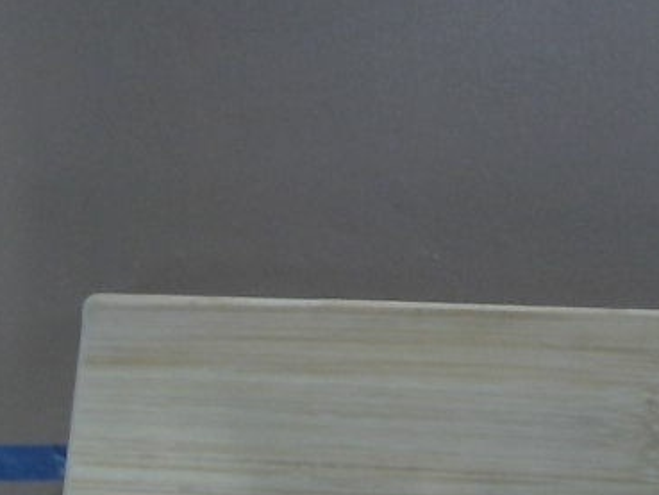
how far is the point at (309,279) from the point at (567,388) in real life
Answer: Approx. 0.078 m
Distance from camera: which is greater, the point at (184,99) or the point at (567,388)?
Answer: The point at (184,99)
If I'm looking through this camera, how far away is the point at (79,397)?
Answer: Approx. 0.229 m
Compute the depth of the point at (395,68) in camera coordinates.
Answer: Approx. 0.252 m
